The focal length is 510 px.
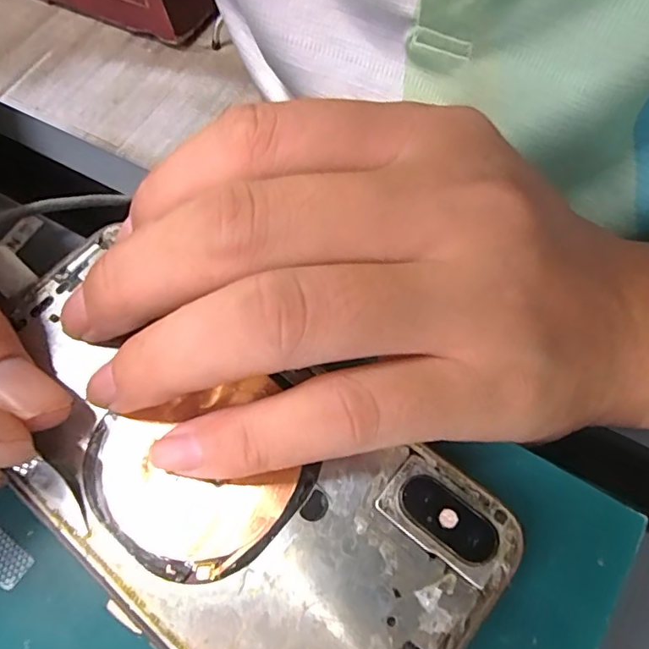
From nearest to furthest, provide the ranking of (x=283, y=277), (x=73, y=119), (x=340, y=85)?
(x=283, y=277) → (x=340, y=85) → (x=73, y=119)

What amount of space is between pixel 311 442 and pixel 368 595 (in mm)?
35

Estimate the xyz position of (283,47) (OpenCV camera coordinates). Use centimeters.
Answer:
(-1.9, -13.3, 25.9)

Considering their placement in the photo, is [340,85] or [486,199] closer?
[486,199]

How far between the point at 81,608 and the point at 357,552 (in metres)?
0.064

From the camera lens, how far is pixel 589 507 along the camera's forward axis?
112 millimetres

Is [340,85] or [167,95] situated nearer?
[340,85]

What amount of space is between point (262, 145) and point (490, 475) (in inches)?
3.55

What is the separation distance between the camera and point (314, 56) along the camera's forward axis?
26.1 cm

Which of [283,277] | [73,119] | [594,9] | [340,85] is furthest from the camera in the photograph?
[73,119]

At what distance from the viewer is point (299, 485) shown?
11.5cm

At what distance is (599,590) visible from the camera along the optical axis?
0.346ft

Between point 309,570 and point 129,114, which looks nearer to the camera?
point 309,570

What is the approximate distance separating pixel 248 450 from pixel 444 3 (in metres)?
0.203

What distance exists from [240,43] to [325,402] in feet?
0.882

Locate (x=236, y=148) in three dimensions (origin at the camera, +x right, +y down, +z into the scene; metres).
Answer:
(-0.019, -0.037, 0.113)

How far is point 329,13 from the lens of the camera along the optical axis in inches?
9.82

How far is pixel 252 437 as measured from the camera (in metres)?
0.106

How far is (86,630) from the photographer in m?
0.111

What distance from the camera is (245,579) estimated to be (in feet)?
0.350

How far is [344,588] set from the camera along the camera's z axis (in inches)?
4.09

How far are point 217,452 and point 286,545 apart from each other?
2.5 cm

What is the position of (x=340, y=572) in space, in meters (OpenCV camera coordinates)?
(0.004, 0.054, 0.105)
